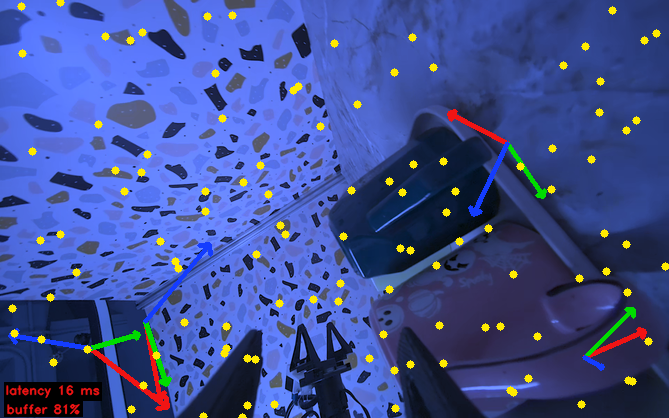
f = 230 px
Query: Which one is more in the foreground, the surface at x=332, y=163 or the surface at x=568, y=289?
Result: surface at x=568, y=289
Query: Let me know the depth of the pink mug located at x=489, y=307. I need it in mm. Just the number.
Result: 132
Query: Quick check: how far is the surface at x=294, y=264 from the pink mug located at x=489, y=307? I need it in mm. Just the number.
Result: 813
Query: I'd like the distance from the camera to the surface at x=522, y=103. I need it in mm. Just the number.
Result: 119
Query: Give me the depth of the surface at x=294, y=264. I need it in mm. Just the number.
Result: 899
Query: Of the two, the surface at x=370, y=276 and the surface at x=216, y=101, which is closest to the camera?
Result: surface at x=370, y=276
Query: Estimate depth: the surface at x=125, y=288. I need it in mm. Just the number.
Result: 825
